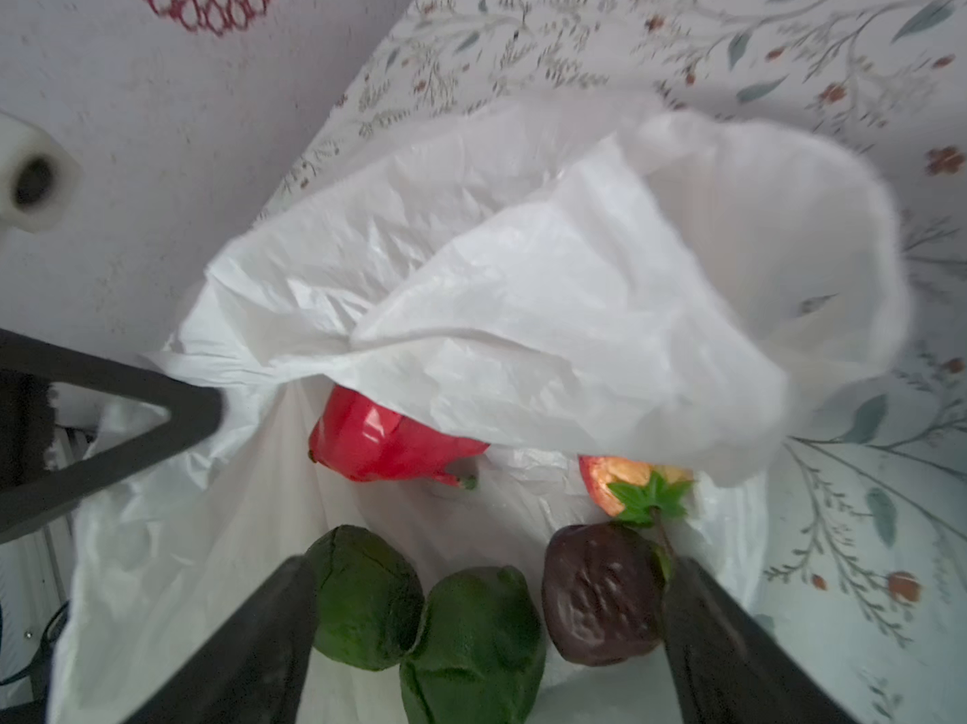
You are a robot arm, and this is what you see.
For alignment with the dark purple ball at pixel (603, 595), what lateral step should the arm take in inches? Number only. Count right as positive.
Answer:
+1.9
Would the jaws have to travel up or down in the wrist-cam image to be aimed directly at the dark purple ball at pixel (603, 595)?
Answer:
down
The gripper tips — how far from the strawberry at pixel (621, 480) in inches? Number only.
Answer:
5.3
How far past the fingertips, in the pointing direction, is the dark purple ball at pixel (603, 595) in inches? Number only.
Answer:
2.4
